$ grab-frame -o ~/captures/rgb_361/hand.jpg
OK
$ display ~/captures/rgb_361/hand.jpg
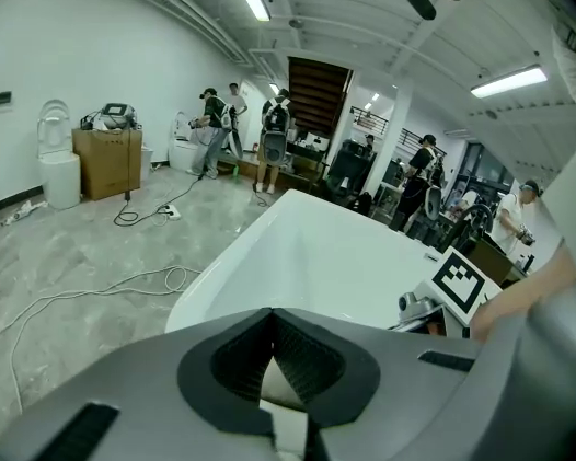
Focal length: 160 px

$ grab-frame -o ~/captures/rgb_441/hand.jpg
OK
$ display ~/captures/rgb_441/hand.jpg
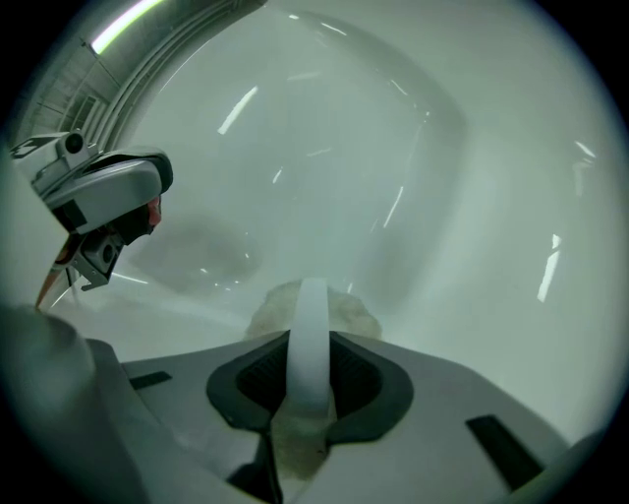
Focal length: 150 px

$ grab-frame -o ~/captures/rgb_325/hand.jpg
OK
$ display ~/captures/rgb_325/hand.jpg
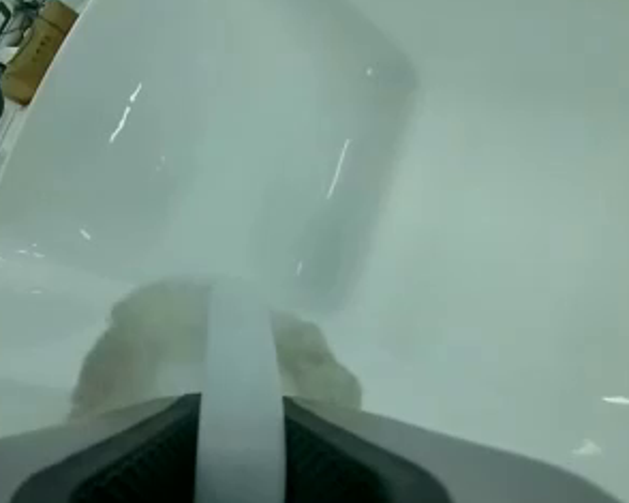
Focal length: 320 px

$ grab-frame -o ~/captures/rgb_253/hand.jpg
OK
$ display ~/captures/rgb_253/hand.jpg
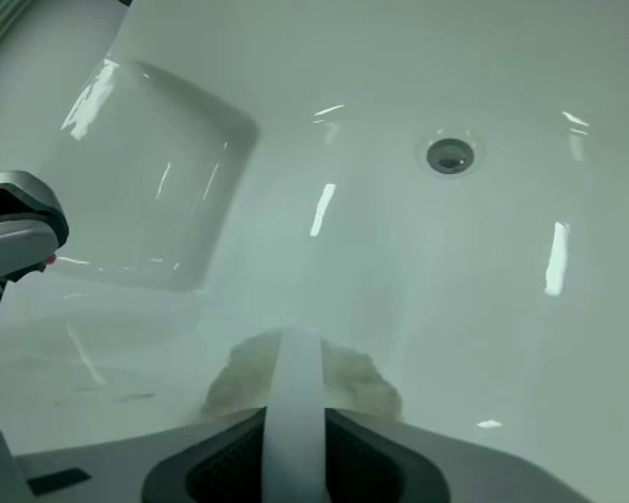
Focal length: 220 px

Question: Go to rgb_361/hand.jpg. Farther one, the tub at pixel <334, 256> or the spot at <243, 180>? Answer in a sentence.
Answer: Comparing the tub at pixel <334, 256> with the spot at <243, 180>, the object at greater depth is the spot at <243, 180>.

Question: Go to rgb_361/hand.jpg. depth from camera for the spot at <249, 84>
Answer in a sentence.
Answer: The picture puts the spot at <249, 84> at a depth of 3.53 meters.

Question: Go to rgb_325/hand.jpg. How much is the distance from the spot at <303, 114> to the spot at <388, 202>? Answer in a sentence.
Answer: The distance from the spot at <303, 114> to the spot at <388, 202> is 0.19 meters.

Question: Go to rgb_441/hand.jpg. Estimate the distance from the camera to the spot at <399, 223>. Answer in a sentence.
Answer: The spot at <399, 223> is at a depth of 0.21 meters.

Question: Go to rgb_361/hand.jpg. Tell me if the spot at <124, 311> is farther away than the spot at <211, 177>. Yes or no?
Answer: no

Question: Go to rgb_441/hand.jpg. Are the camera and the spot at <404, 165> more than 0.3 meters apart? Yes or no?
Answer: no

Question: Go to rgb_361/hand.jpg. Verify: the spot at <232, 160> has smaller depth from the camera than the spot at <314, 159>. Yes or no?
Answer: no

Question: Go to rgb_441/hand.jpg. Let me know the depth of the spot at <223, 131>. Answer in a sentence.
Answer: From the lens, the spot at <223, 131> is about 0.16 meters away.

